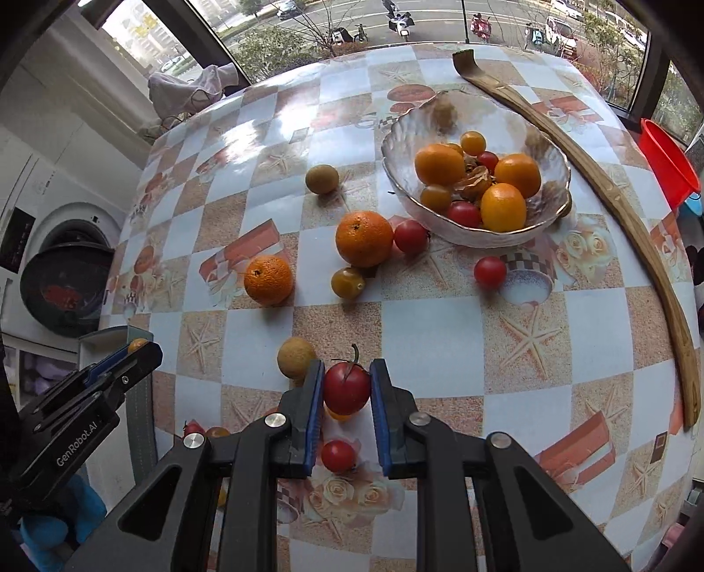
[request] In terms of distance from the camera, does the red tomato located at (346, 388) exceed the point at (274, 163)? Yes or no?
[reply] No
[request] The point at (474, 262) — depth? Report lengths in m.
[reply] Approx. 0.167 metres
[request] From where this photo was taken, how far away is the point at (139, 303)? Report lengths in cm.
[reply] Approx. 27.1 centimetres
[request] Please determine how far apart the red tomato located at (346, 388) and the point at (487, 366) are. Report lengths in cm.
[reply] Approx. 9.6 centimetres
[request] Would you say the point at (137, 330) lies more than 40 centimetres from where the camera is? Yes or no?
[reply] No
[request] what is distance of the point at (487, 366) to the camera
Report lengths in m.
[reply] Approx. 0.148 metres
